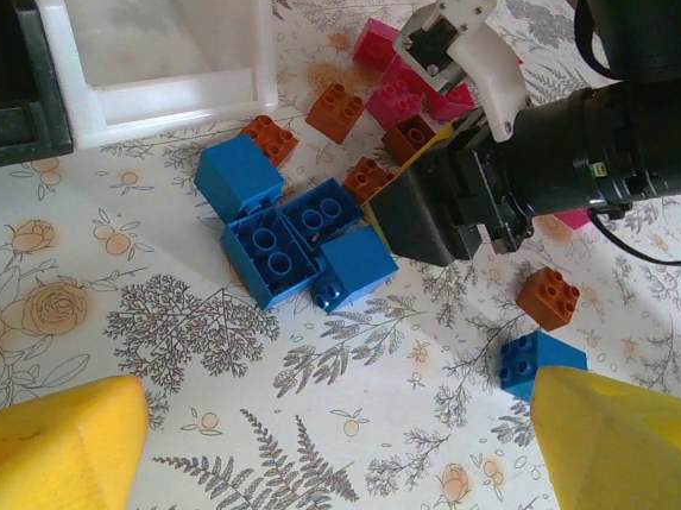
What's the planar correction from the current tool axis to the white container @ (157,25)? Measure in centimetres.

left by 12.5cm; up by 5.7cm

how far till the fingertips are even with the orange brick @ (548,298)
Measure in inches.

approx. 7.6in

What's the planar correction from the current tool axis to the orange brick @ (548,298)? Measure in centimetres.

right by 14.8cm; down by 11.2cm

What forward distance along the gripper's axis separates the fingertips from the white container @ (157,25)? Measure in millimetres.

approx. 287mm

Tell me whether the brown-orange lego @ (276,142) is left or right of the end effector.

left

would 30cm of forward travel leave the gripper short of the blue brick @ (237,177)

nope

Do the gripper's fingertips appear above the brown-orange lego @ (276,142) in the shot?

nope

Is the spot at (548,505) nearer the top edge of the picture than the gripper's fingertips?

nope

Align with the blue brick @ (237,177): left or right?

left

